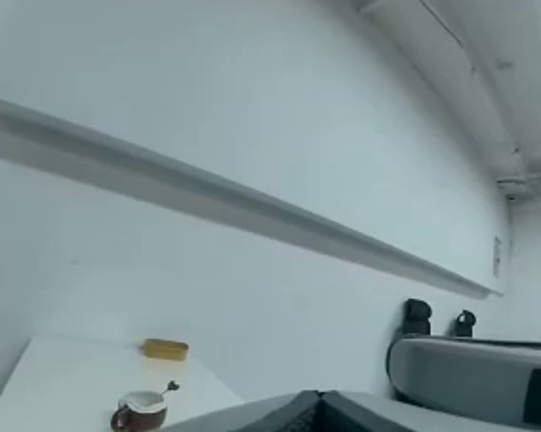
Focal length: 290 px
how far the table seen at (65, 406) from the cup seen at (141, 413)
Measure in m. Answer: 0.203 m.
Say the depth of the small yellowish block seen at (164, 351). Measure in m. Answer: 0.988 m.
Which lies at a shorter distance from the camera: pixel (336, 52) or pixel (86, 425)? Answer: Pixel (86, 425).
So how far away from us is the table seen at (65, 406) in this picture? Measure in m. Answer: 0.496 m.
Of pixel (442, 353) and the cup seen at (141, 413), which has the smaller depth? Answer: Pixel (442, 353).
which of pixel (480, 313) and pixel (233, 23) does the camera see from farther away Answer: Pixel (480, 313).
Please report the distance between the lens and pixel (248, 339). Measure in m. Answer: 1.301 m.
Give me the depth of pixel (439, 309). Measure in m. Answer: 2.300 m.
